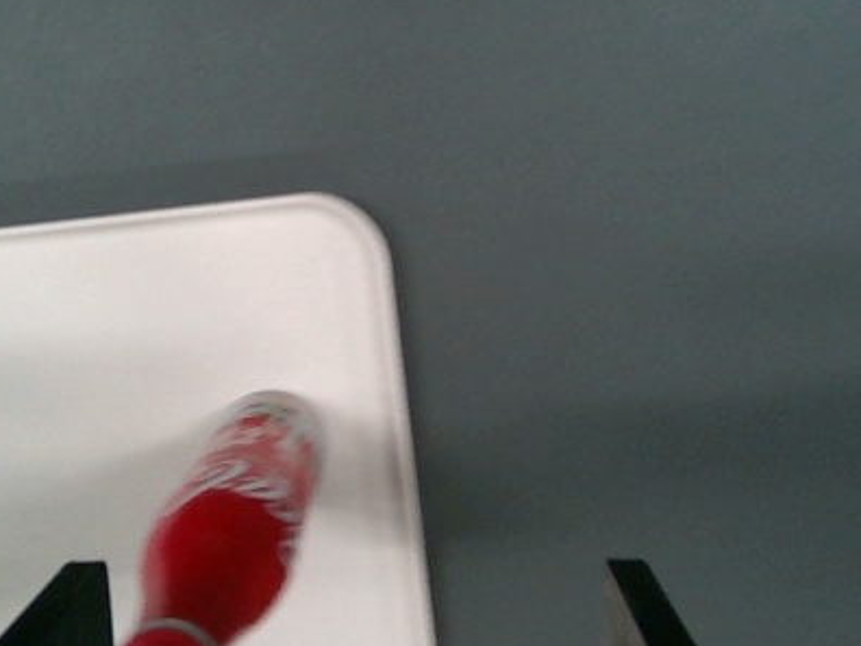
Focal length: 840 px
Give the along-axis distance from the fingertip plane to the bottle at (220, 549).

98mm

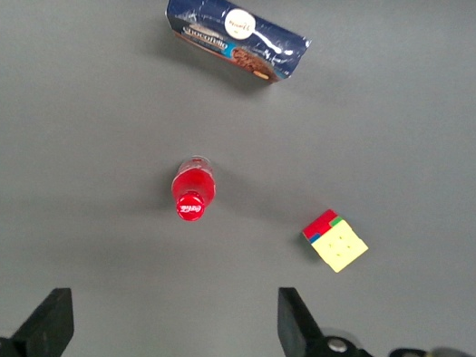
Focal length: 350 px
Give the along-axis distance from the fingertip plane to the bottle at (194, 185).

217mm

